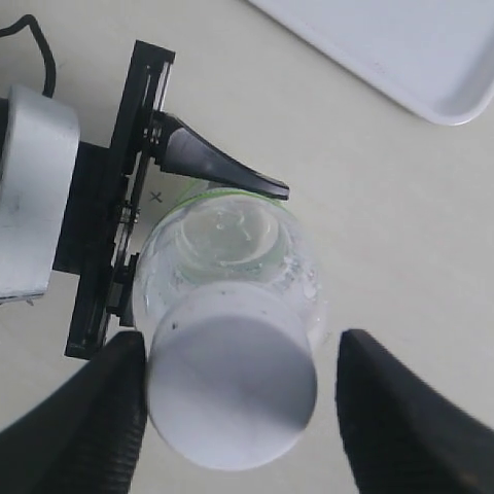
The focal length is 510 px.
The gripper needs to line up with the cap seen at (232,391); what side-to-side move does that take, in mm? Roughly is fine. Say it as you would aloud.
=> three millimetres to the left
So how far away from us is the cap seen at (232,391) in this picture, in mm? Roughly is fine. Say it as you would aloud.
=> one hundred two millimetres
